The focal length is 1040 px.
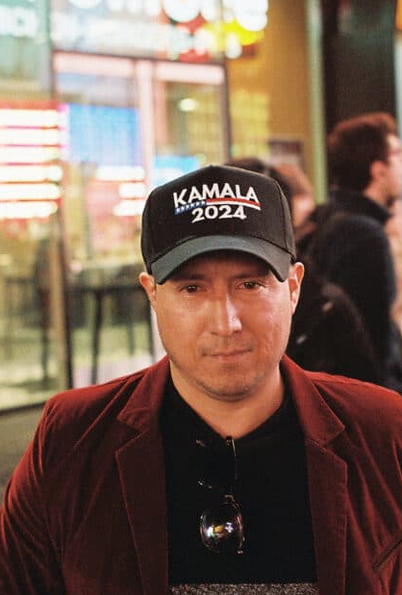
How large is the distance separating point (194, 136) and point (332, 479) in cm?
930

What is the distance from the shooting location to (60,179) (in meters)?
9.82

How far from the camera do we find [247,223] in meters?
1.65

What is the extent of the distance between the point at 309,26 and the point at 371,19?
35.6 inches

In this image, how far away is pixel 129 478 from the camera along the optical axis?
1.65 m

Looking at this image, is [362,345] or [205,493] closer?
[205,493]

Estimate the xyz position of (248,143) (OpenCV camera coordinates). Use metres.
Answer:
(0.53, -1.71, 11.60)

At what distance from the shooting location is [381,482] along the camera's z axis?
1.71 metres

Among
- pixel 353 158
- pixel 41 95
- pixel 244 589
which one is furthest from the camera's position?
pixel 41 95

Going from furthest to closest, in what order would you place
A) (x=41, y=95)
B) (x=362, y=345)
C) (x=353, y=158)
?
(x=41, y=95) → (x=353, y=158) → (x=362, y=345)

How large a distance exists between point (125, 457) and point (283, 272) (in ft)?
1.29

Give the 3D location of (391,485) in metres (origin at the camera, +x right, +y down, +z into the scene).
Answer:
(0.32, 0.32, 1.72)

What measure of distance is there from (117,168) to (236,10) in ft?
7.46

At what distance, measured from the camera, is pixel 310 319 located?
3952 millimetres

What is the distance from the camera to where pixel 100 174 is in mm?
10188

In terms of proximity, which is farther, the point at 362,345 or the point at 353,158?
the point at 353,158

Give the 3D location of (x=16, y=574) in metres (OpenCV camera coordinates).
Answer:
(-0.31, 0.47, 1.77)

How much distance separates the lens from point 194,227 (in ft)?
5.40

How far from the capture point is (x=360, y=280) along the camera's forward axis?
449 centimetres

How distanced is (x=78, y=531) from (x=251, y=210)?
1.94ft

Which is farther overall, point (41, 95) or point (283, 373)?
point (41, 95)

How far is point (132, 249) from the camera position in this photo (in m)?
10.5

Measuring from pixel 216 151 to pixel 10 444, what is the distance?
3.98 m
